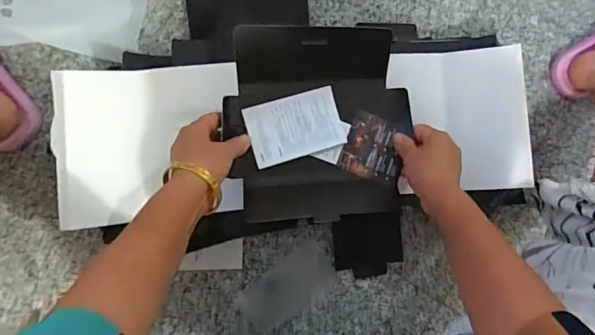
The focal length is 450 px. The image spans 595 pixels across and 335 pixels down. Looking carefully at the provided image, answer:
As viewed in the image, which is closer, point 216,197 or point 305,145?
point 216,197

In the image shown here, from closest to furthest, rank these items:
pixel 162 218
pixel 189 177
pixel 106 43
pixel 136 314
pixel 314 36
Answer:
pixel 136 314 → pixel 162 218 → pixel 189 177 → pixel 314 36 → pixel 106 43

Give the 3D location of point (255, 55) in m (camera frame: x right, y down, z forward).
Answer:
(-0.045, -0.126, 0.503)

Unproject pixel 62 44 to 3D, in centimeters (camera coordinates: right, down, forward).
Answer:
(-30.7, -16.5, 63.1)

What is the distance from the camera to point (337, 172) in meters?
0.530

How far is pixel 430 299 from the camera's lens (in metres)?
0.649

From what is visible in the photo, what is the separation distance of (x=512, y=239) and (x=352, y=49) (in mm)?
376

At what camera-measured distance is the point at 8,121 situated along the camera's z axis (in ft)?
1.996

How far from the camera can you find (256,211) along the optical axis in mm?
528

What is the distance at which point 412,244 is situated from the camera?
0.644 metres

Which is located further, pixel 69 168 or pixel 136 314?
pixel 69 168

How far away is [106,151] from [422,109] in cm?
39.3

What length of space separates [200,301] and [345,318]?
20.0cm

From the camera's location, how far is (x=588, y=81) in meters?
0.567

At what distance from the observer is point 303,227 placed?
25.39 inches

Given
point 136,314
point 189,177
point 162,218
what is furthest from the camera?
point 189,177

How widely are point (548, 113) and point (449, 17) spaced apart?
0.680 ft

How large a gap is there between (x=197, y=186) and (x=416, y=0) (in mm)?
427

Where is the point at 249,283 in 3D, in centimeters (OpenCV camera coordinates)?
(-6.2, 15.7, 65.1)

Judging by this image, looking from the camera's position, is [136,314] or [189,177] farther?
[189,177]

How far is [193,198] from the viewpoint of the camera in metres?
0.414

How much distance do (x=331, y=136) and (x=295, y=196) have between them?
81mm

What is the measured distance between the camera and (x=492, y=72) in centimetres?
53.3
